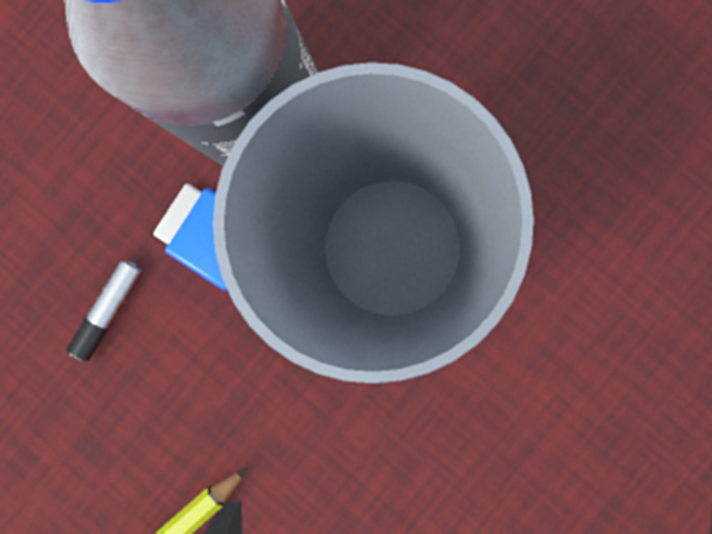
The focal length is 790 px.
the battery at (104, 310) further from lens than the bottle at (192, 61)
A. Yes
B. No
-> A. Yes
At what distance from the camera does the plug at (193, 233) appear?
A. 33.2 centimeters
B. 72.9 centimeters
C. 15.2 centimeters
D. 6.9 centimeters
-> A. 33.2 centimeters
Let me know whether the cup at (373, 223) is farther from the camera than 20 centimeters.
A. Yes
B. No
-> A. Yes
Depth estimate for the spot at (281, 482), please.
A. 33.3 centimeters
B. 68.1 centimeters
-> A. 33.3 centimeters
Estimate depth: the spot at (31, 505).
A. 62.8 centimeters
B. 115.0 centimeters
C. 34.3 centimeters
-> C. 34.3 centimeters
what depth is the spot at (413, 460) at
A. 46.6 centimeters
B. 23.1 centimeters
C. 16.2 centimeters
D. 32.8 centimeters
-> D. 32.8 centimeters
